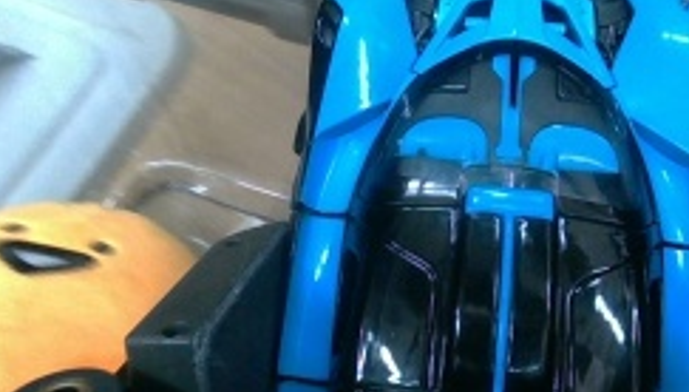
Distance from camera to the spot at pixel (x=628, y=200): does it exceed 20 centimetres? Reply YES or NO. NO.
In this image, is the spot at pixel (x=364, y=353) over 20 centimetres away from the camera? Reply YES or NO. NO.
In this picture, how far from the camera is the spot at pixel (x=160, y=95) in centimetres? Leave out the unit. 35.2
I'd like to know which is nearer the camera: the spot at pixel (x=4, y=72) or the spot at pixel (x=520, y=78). spot at pixel (x=520, y=78)
